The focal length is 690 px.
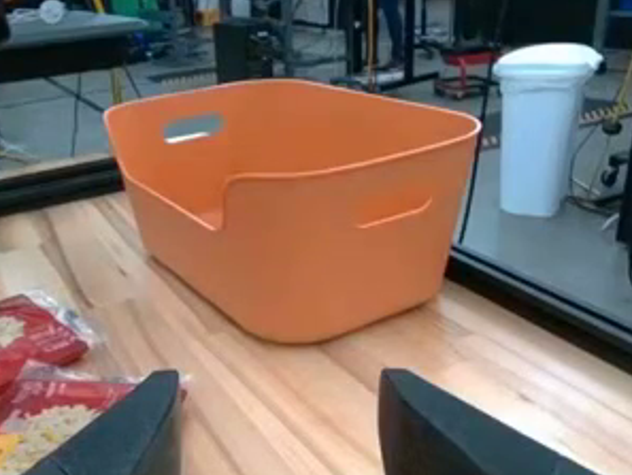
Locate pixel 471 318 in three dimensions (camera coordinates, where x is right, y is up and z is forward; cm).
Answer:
(10.0, -5.4, 46.9)

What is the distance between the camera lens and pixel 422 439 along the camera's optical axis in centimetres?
8.9

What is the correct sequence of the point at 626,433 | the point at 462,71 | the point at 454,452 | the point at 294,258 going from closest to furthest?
the point at 454,452
the point at 626,433
the point at 294,258
the point at 462,71

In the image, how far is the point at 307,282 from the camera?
0.42 meters

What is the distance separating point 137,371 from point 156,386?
0.33m

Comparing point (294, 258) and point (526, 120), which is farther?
point (526, 120)

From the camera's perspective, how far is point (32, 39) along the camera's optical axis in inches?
38.09

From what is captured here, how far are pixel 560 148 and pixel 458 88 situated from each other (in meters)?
1.91

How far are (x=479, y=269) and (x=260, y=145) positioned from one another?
0.25 meters

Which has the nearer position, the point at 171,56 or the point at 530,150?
the point at 530,150

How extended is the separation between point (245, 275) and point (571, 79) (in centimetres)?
245.8

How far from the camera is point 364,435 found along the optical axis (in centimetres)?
35.7

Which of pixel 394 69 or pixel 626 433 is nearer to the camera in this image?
pixel 626 433

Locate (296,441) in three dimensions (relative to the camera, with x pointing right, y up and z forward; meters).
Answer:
(-0.011, -0.106, 0.353)

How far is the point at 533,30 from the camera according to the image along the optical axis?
488.5cm

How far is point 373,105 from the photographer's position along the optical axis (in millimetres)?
552

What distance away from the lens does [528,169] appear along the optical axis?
279.6 centimetres

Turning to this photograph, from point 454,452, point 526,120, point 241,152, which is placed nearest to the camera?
point 454,452

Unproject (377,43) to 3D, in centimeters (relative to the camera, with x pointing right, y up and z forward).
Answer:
(37.6, 124.2, 460.9)

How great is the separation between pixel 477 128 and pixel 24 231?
43.1 cm

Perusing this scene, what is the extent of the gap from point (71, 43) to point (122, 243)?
0.53 m

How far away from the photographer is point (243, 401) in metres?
0.38

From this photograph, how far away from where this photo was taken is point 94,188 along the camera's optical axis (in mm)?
726
